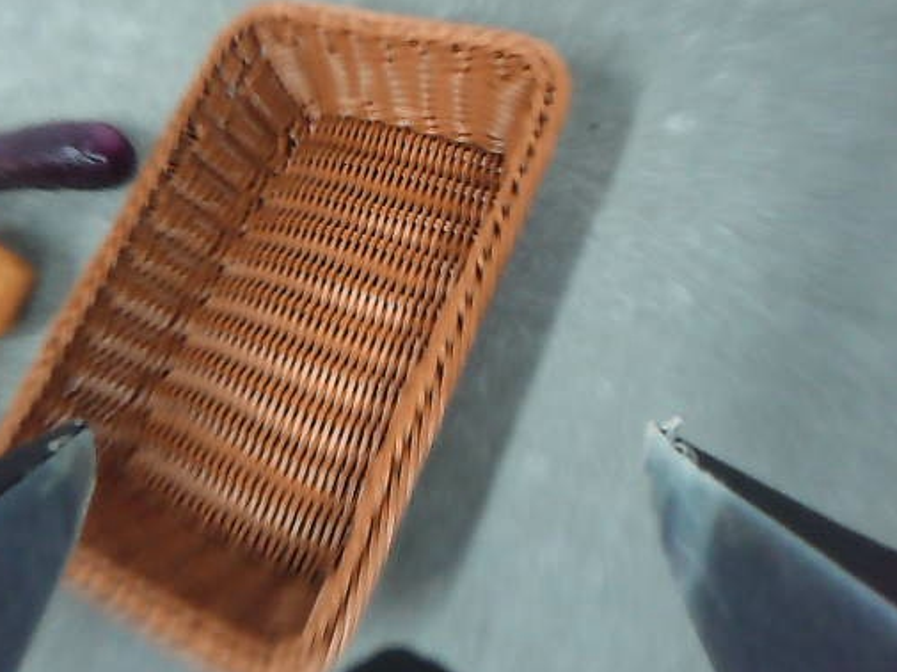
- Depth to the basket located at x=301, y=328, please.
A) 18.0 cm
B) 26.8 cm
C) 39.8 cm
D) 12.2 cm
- C
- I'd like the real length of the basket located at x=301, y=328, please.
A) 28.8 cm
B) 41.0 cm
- A
